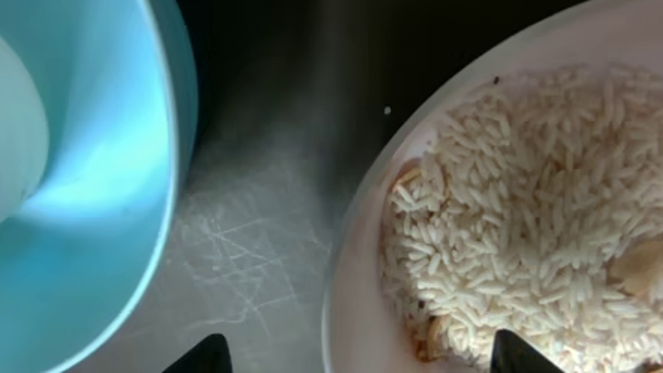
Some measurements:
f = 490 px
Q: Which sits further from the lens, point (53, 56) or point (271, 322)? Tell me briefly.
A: I'd go with point (271, 322).
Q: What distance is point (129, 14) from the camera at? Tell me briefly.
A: Depth: 12.2 cm.
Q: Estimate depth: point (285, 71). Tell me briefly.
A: Around 12.4 cm.
